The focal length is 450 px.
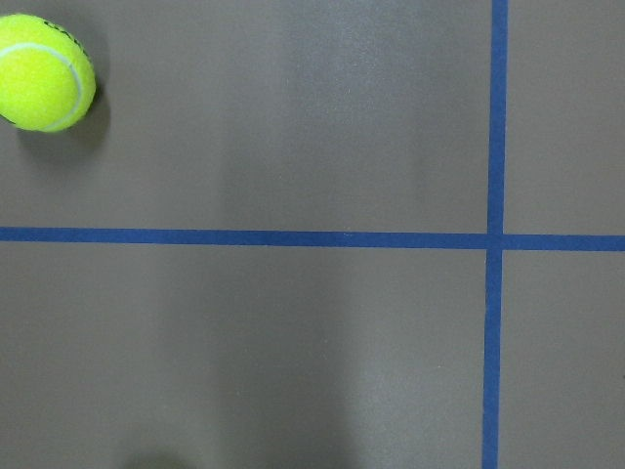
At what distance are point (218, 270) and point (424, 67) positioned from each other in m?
0.191

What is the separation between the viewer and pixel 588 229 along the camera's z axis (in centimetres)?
28.5

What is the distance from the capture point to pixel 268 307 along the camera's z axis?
0.305 meters

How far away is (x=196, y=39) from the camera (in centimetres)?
30.6

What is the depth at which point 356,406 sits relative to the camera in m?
0.300

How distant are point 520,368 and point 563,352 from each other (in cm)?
2.9

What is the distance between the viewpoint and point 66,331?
1.040 feet

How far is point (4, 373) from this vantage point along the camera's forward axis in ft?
1.054

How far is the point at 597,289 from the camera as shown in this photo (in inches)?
11.24

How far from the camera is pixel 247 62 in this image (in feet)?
0.996

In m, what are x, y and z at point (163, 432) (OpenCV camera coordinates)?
(-0.103, 0.138, 0.312)

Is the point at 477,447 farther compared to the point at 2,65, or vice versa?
the point at 477,447

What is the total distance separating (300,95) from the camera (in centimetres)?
30.1

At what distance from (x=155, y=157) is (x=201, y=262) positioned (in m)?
0.079

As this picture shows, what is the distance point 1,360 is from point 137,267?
122 millimetres

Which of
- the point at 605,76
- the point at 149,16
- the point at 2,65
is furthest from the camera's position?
the point at 149,16

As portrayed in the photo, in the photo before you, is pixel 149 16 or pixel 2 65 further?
pixel 149 16

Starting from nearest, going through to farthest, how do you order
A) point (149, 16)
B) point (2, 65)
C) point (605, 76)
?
point (2, 65)
point (605, 76)
point (149, 16)

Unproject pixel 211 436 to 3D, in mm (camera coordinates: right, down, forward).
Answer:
(-70, 140, 309)

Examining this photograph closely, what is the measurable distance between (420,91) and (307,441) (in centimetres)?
24.4

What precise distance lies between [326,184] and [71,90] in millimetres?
165

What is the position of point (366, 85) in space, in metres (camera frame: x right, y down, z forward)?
(0.036, -0.097, 0.297)

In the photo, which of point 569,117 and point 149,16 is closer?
point 569,117
